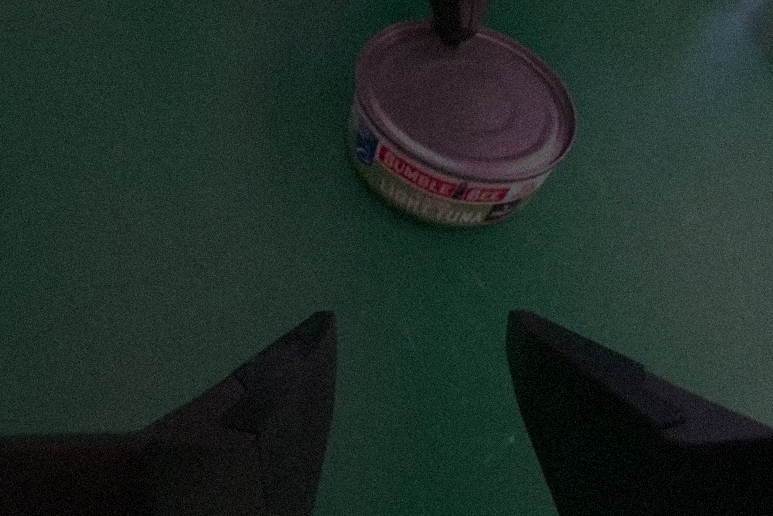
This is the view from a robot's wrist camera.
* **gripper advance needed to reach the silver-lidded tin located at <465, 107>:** 9.5cm
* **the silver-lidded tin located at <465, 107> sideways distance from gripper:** Right 2.1cm
